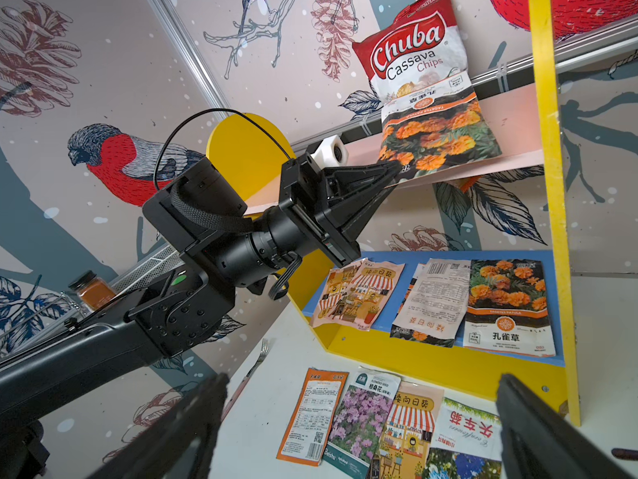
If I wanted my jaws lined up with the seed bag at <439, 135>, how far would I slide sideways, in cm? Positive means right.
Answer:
8.2
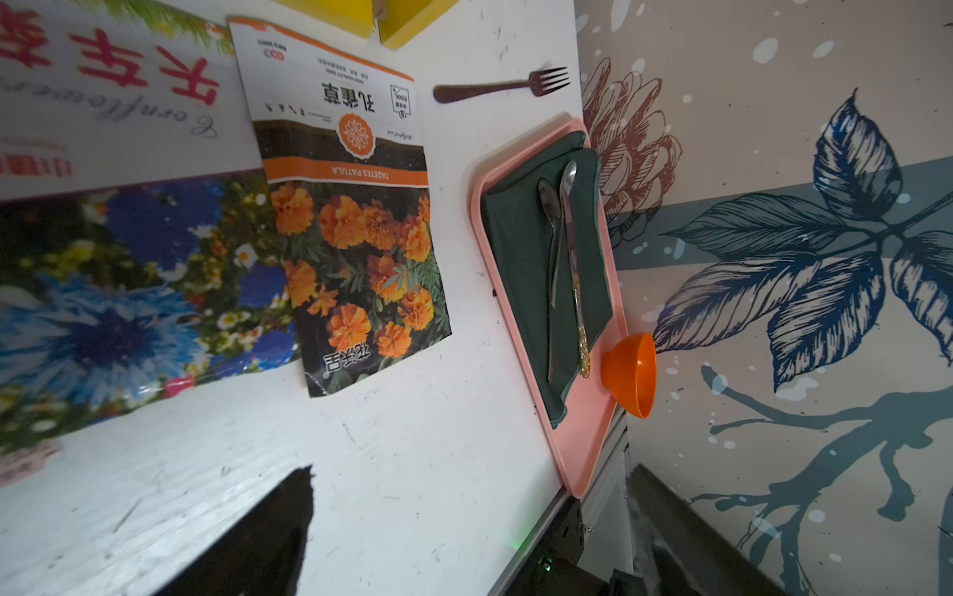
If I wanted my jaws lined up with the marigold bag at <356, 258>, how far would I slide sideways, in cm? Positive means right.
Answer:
-6.7
